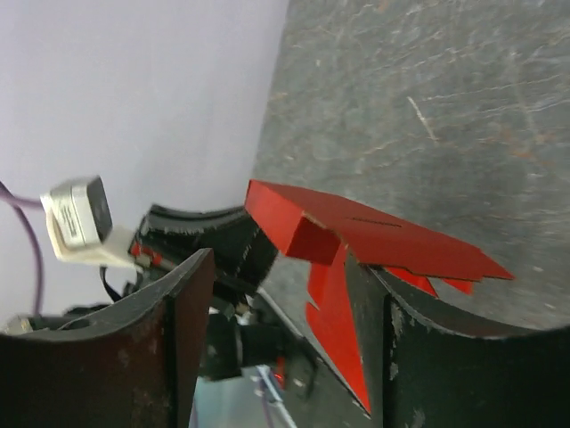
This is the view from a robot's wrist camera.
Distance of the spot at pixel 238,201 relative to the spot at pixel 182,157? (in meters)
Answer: That's roughly 0.159 m.
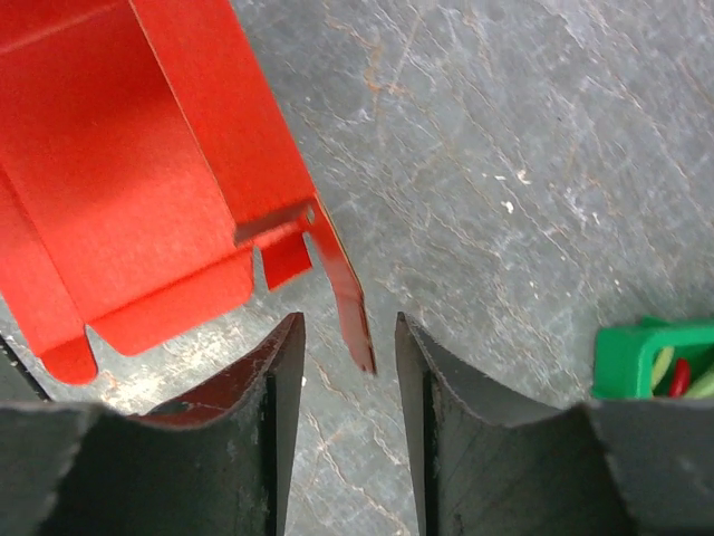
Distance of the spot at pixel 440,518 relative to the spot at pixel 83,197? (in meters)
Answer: That's roughly 0.182 m.
